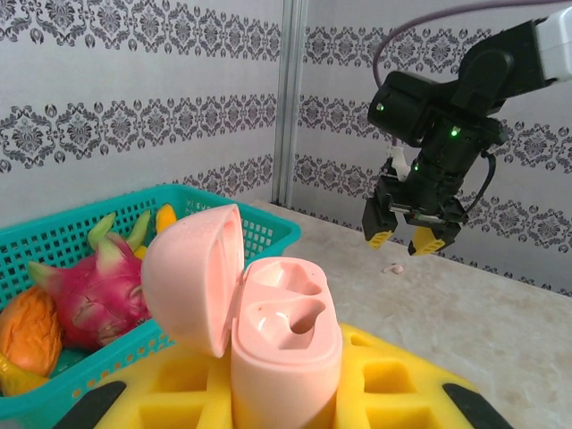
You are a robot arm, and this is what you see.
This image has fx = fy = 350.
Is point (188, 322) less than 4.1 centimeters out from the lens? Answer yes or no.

no

